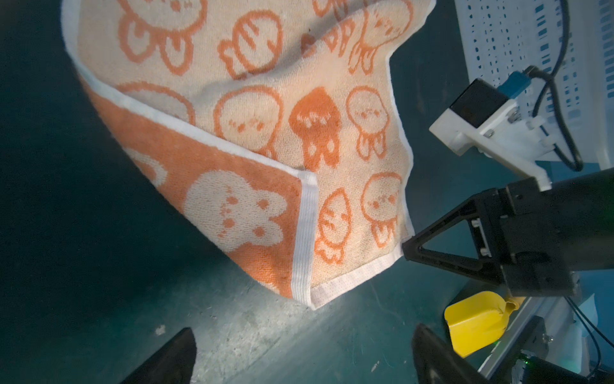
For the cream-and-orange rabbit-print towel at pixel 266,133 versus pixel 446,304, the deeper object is pixel 446,304.
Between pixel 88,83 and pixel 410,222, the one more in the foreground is pixel 88,83.
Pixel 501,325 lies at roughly 256 mm from the camera.
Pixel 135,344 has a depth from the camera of 125 mm.
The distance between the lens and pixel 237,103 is 143 mm.
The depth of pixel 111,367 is 120 mm.
